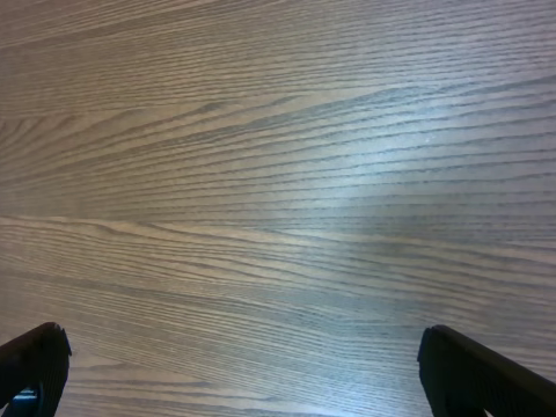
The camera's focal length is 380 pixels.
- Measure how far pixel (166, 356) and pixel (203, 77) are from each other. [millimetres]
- About 295 mm.
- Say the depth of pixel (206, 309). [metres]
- About 0.378 m.
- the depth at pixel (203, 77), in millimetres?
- About 359 mm.
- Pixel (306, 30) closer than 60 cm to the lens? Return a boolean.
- True
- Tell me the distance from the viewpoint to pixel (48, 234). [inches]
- About 17.2 in.
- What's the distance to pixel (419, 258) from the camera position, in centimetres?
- About 31.6 cm.
